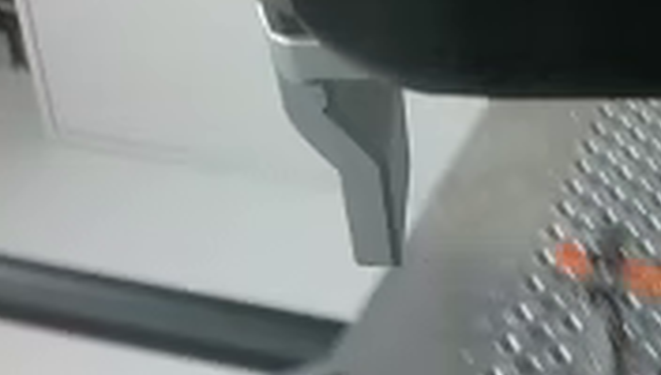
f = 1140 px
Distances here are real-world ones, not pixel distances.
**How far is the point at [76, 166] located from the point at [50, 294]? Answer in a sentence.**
distance from the point at [76, 166] to the point at [50, 294] is roughly 1.5 metres

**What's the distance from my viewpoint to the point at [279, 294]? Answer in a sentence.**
The distance between the lens and the point at [279, 294] is 1.6 metres.

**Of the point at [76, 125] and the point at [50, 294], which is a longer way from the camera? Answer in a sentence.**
Of the point at [76, 125] and the point at [50, 294], the one farther from the camera is the point at [76, 125].

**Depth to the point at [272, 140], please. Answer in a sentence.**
The estimated depth of the point at [272, 140] from the camera is 1.9 metres.

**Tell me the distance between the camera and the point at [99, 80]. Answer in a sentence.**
The distance from the camera to the point at [99, 80] comes out to 1.9 metres.

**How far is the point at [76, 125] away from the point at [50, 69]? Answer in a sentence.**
The direct distance between the point at [76, 125] and the point at [50, 69] works out to 0.1 metres.

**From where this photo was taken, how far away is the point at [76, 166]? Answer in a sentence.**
The point at [76, 166] lies at roughly 2.0 metres from the camera.

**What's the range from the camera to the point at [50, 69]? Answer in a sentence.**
The image puts the point at [50, 69] at a depth of 1.9 metres.

